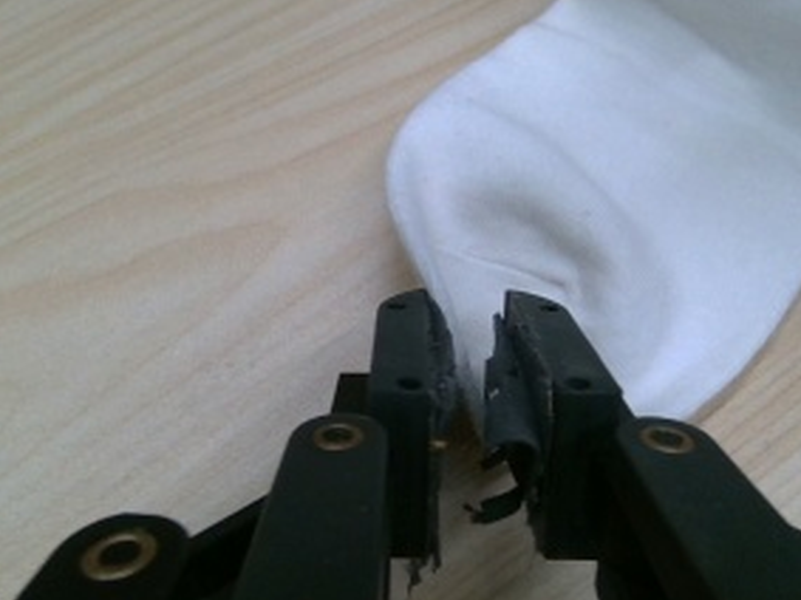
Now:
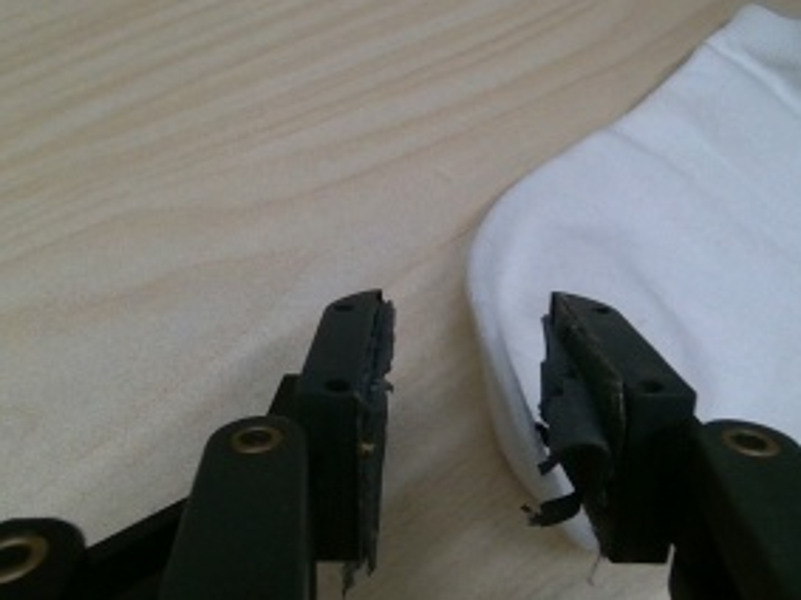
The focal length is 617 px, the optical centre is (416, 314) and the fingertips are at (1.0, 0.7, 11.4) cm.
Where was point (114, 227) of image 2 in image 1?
[102, 208]
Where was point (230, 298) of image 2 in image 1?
[209, 270]
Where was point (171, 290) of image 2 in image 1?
[152, 265]
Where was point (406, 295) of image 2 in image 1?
[382, 260]
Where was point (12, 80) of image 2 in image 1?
[16, 75]
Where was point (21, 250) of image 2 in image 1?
[18, 234]
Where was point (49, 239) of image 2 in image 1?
[43, 222]
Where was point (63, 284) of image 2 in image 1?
[54, 264]
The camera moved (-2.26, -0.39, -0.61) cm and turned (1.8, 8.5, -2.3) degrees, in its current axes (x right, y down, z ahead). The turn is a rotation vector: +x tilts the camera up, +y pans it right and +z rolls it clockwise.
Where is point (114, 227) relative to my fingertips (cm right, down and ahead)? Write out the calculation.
Match in image 1: (102, 208)
Lens distortion: small
Without the rotation = (102, 208) rotated by (-1.8, -8.5, 2.3) degrees = (-17, 203)
Parallax in x = -17 - 114 = -131 px
Pixels from centre = -17 - 416 = -433 px
Depth = (focal length * move right - pixels from centre * move ahead) / parallax = (617 * (-2.26) - (-433) * (-0.61)) / (-131) = (-1394.42 - 264.13) / (-131) = -1658.55 / (-131) = 12.7 cm
Right of the camera = (x - centre x) * depth / focal length = (114 - 416) * 12.7 / 617 = -6.2 cm
Down from the camera = (y - centre y) * depth / focal length = (227 - 314) * 12.7 / 617 = -1.8 cm
Offset = (right, down, depth) - fingertips = (-6.2, -1.8, 12.7) - (1.0, 0.7, 11.4) = (-7.2, -2.5, 1.3) cm
Would the fingertips close on that exact spot? no
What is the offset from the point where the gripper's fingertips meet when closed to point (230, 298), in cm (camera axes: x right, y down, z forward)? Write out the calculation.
Match in image 1: (209, 270)
Lens distortion: small
Without the rotation = (209, 270) rotated by (-1.8, -8.5, 2.3) degrees = (103, 277)
Parallax in x = 103 - 230 = -127 px
Pixels from centre = 103 - 416 = -313 px
Depth = (focal length * move right - pixels from centre * move ahead) / parallax = (617 * (-2.26) - (-313) * (-0.61)) / (-127) = (-1394.42 - 190.93) / (-127) = -1585.35 / (-127) = 12.5 cm
Right of the camera = (x - centre x) * depth / focal length = (230 - 416) * 12.5 / 617 = -3.8 cm
Down from the camera = (y - centre y) * depth / focal length = (298 - 314) * 12.5 / 617 = -0.3 cm
Offset = (right, down, depth) - fingertips = (-3.8, -0.3, 12.5) - (1.0, 0.7, 11.4) = (-4.8, -1.0, 1.1) cm
Would the fingertips close on that exact spot? maybe
